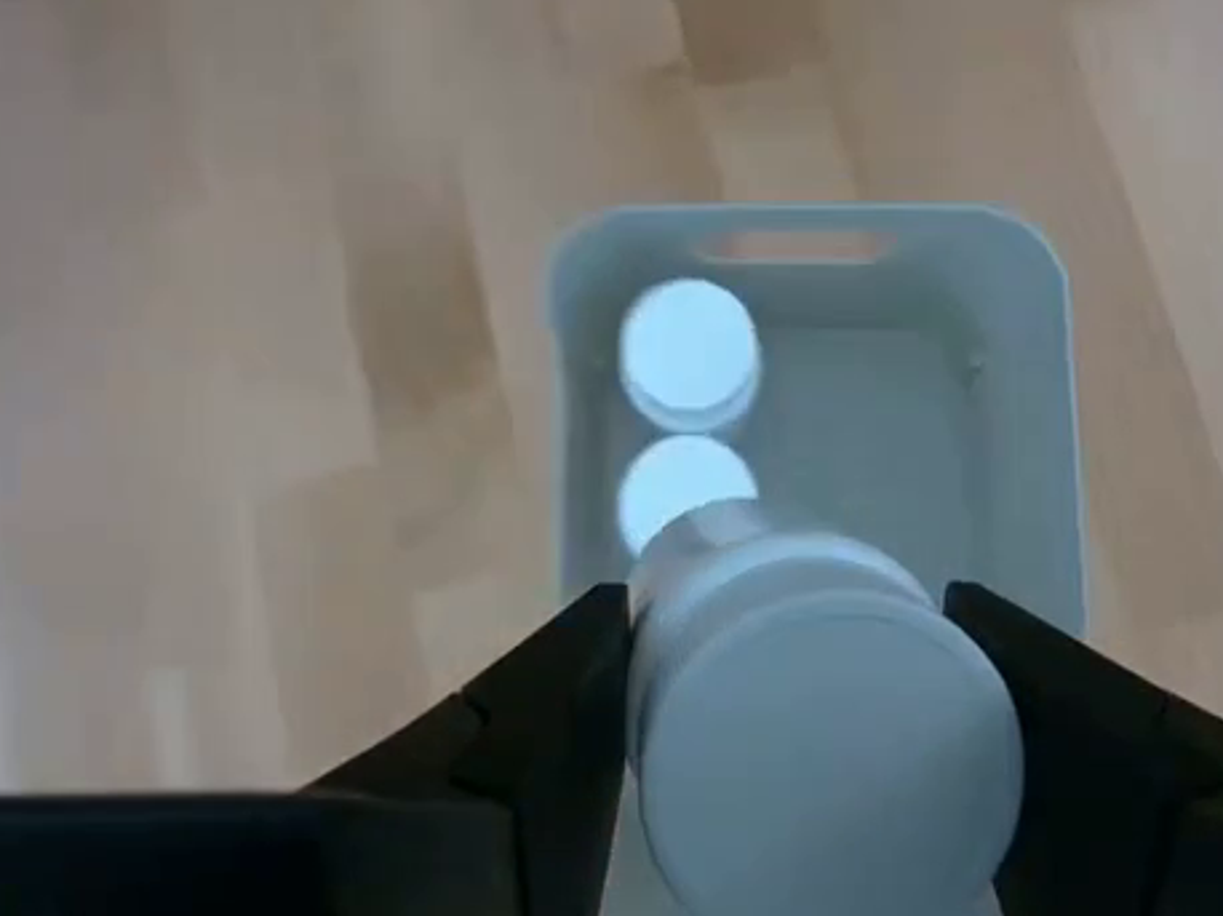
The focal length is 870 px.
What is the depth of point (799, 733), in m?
0.077
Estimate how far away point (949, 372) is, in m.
0.304
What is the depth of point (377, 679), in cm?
29.9
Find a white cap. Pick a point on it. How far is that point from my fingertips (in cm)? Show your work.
Where the fingertips would meet: pixel (793, 627), depth ~ 11.0 cm
White cap: pixel (690, 335), depth ~ 24.2 cm
Forward = object depth - fingertip depth = 24.2 - 11.0 = 13.2 cm
Right of the fingertips ~ -1.6 cm
Down from the fingertips ~ -5.8 cm
Straight-line distance = sqrt(forward**2 + right**2 + down**2) = sqrt(13.2**2 + (-1.6)**2 + (-5.8)**2) = 14.5 cm
